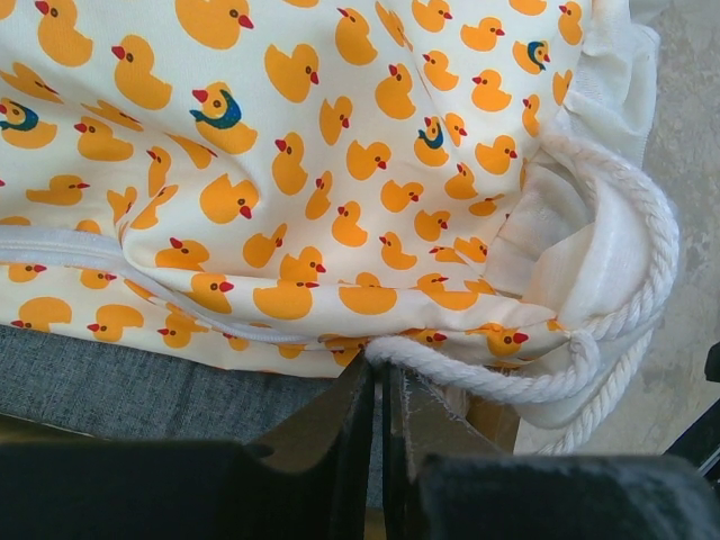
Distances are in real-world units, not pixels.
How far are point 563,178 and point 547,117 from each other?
2.6cm

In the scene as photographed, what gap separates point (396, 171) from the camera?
169 millimetres

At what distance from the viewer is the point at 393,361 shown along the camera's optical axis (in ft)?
0.402

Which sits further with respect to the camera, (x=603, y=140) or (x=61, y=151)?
(x=603, y=140)

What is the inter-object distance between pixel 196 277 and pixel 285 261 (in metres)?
0.032

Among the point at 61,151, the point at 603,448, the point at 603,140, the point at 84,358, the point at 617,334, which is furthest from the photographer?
the point at 603,448

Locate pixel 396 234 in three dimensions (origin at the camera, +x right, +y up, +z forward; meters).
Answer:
(0.014, 0.013, 0.180)

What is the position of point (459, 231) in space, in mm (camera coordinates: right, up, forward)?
(40, 16, 191)

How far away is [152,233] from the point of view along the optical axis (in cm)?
13.3

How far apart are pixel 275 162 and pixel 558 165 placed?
122 mm

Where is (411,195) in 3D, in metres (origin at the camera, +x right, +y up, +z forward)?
(0.019, 0.027, 0.176)

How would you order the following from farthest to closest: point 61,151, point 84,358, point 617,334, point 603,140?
point 603,140, point 84,358, point 61,151, point 617,334

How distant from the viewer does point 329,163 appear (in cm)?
15.3

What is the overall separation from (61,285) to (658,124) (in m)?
0.409

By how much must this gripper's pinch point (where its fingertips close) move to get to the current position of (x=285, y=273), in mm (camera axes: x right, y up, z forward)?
(-32, 24, 10)

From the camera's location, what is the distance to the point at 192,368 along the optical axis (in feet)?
0.608

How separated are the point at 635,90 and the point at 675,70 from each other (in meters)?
0.247

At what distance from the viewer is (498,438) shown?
0.190m

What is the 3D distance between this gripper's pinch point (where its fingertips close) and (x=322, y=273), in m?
0.037

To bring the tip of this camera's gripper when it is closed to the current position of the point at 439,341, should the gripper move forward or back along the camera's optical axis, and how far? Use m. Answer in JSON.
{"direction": "back", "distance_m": 0.021}

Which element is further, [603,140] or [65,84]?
[603,140]

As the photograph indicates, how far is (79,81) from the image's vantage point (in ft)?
0.425

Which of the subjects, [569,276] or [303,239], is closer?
[569,276]

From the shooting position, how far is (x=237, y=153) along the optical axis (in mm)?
129

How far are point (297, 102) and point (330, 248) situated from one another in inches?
2.04

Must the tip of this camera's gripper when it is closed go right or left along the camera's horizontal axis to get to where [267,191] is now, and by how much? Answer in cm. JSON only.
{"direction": "left", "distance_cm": 3.3}

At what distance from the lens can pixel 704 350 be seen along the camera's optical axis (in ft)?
1.095
